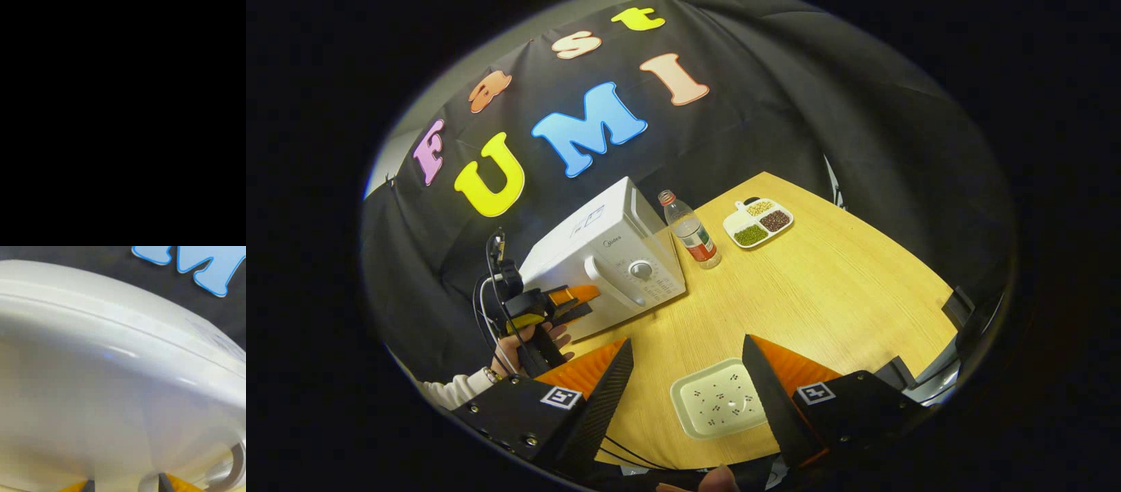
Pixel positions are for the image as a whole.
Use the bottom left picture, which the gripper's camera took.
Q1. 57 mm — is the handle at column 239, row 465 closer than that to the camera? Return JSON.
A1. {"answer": false}

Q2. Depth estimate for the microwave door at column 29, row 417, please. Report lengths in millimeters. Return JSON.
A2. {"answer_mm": 84}

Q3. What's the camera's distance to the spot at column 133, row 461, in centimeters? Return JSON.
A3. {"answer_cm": 11}

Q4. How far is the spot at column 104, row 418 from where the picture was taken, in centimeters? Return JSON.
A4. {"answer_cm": 9}

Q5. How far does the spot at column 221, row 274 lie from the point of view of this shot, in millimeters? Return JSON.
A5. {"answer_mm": 507}

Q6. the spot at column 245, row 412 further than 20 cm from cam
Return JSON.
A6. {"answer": false}

